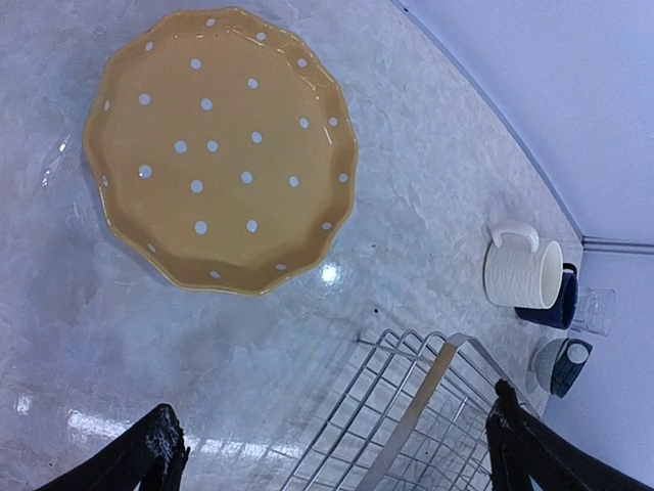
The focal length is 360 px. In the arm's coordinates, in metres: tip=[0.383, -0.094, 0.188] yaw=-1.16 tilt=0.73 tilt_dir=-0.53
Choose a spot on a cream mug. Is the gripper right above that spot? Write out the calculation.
Cream mug: pixel (523, 273)
Spot straight below the gripper: (182, 311)
Gap right in the picture ≈ 0.379 m
Gap up in the picture ≈ -0.005 m, ignoring height (the point only appears above the landing spot because of the viewpoint)
Picture right, in the arm's axes = (cos(yaw), sin(yaw)) = (cos(-1.16), sin(-1.16)) = (0.399, -0.917)
Picture up, in the arm's axes = (-sin(yaw), cos(yaw)) = (0.917, 0.399)
Move = gap right × picture right + gap up × picture up = 0.379 × (0.399, -0.917) + (-0.005) × (0.917, 0.399) = (0.147, -0.350) m
Goal = tip + move = (0.383, -0.094) + (0.147, -0.350) = (0.530, -0.444) m
Length of the move = √(0.147² + (-0.350)²) = 0.380 m
Lined up (within 0.02 m)? 0.380 ≥ 0.02, so no
